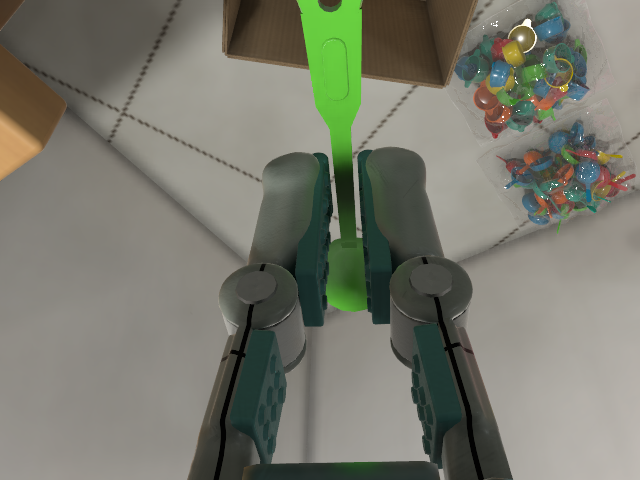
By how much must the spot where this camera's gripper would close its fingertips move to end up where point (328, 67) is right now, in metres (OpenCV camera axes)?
(-0.003, -0.026, -0.013)

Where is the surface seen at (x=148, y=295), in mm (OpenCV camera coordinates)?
(-304, 98, 1068)

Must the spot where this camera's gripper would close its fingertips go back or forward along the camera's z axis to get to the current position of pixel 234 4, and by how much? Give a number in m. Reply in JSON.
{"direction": "forward", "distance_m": 0.623}

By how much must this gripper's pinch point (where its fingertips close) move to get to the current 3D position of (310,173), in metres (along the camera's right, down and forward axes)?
(-0.007, -0.008, -0.004)

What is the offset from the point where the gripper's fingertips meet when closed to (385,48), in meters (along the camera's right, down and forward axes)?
(0.082, -0.250, 0.682)

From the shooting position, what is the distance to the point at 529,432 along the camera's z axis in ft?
3.381

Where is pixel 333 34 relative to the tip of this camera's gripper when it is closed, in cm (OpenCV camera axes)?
(-0.3, -3.0, -1.7)

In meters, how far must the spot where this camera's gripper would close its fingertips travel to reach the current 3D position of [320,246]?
0.015

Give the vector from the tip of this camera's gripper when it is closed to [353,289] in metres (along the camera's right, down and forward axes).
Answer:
(0.003, 0.017, 0.029)

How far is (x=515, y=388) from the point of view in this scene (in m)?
1.093

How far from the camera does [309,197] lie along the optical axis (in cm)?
11.2

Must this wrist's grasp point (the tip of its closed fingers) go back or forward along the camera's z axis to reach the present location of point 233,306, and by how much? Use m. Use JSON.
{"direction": "back", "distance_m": 0.026}

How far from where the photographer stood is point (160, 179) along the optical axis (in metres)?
1.201

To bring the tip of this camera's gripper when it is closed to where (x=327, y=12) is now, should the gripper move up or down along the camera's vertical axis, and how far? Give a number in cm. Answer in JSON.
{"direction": "up", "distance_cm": 3.3}

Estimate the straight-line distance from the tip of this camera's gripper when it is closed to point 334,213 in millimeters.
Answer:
1139

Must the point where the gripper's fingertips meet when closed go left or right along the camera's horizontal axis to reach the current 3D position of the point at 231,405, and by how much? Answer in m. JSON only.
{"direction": "left", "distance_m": 0.017}

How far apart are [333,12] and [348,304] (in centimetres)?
7.3

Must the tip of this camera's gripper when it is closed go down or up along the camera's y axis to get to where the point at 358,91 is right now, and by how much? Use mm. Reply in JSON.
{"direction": "up", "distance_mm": 22}
